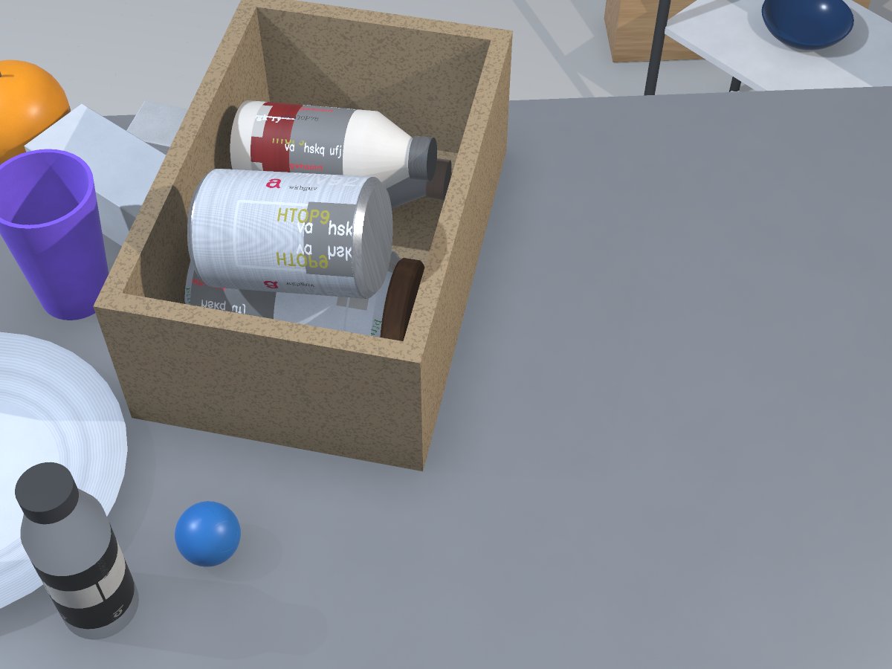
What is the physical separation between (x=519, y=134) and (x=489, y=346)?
212 millimetres

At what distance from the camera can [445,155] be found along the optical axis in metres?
1.01

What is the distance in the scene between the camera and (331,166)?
88.2 centimetres

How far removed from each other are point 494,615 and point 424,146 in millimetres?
317

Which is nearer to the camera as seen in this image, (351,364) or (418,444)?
(351,364)

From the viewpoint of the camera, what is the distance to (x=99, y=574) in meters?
0.72

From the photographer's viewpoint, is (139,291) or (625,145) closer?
(139,291)

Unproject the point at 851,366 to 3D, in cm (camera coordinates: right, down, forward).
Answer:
(28.0, 2.2, 89.5)

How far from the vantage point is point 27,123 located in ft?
3.14

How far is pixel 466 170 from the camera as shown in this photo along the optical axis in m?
0.84

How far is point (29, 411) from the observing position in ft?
2.84

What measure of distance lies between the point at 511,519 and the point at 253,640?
17.6cm

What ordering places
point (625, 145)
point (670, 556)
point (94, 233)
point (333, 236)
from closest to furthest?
point (333, 236) → point (670, 556) → point (94, 233) → point (625, 145)

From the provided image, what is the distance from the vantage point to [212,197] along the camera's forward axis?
777 millimetres

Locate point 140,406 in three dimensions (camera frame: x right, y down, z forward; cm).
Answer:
(-20.1, 4.7, 85.4)

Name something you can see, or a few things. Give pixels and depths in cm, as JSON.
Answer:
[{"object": "cup", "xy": [61, 244], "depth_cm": 84.6}, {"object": "can", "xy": [291, 233], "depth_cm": 76.2}]

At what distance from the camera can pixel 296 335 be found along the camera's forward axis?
0.76m

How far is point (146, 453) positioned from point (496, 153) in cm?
33.1
